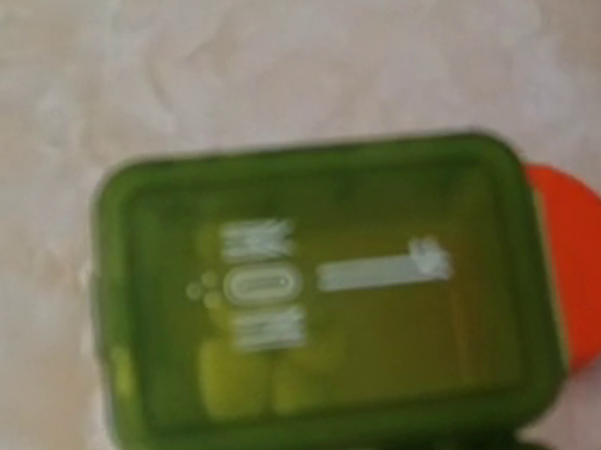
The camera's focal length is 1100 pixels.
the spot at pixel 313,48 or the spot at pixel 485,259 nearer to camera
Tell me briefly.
The spot at pixel 485,259.
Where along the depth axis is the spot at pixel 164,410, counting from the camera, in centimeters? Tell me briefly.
Somewhere near 9.2 centimetres.
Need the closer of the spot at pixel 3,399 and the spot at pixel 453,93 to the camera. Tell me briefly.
The spot at pixel 3,399, I think.
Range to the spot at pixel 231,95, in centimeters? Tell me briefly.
It's roughly 27.4 centimetres from the lens.
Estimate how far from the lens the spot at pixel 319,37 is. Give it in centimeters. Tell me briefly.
Estimated at 28.9 centimetres.
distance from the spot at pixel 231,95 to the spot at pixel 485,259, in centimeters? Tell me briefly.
Approximately 18.4 centimetres.
